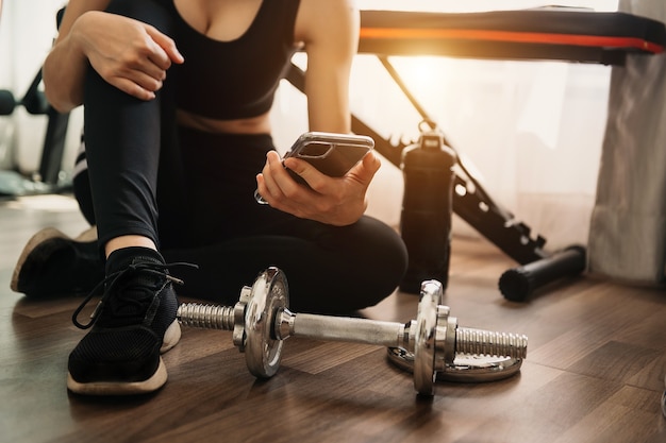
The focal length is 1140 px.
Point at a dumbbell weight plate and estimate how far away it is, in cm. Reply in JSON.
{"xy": [463, 367], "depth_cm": 127.5}
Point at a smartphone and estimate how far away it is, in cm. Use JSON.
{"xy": [328, 153], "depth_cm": 122.0}
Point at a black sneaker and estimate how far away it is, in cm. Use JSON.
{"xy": [128, 328], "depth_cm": 118.0}
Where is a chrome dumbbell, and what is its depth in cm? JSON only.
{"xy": [408, 338], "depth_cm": 117.5}
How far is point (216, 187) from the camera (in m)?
1.56
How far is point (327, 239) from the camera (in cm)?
148.0
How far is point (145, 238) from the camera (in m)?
1.25
